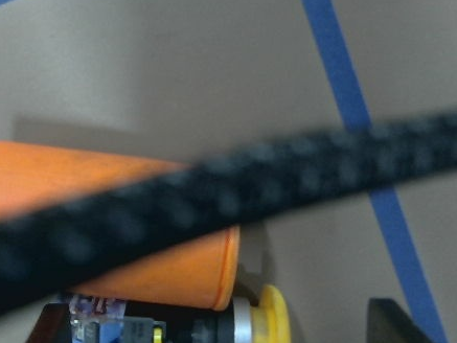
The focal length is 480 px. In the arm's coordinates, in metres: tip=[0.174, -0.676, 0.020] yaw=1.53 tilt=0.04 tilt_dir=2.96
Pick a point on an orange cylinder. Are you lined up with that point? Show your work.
Orange cylinder: pixel (15, 178)
Going straight down, the gripper lands at: (215, 312)
Offset right in the image ≈ -0.059 m
Offset up in the image ≈ 0.049 m
Image right, in the arm's axes = (cos(yaw), sin(yaw)) = (cos(1.53), sin(1.53)) = (0.041, 0.999)
Image up, in the arm's axes = (-sin(yaw), cos(yaw)) = (-0.999, 0.041)
Move = offset right × image right + offset up × image up = -0.059 × (0.041, 0.999) + 0.049 × (-0.999, 0.041) = (-0.051, -0.057) m
New position = tip + move = (0.174, -0.676) + (-0.051, -0.057) = (0.123, -0.733) m
Distance to move = √((-0.051)² + (-0.057)²) = 0.076 m
Lined up (within 0.02 m)? 0.076 ≥ 0.02, so no
